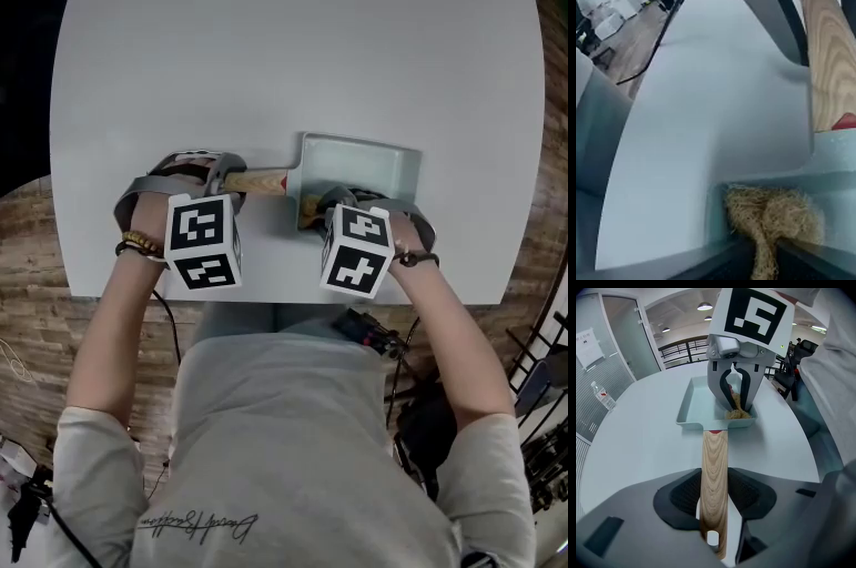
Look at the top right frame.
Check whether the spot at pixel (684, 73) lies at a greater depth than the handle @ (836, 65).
Yes.
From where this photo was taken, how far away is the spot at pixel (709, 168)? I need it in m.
0.161
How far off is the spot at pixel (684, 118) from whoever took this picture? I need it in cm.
20.1
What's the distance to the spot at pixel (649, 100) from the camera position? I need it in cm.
24.4
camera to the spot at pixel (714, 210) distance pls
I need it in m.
0.120
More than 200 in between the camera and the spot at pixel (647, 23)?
No.
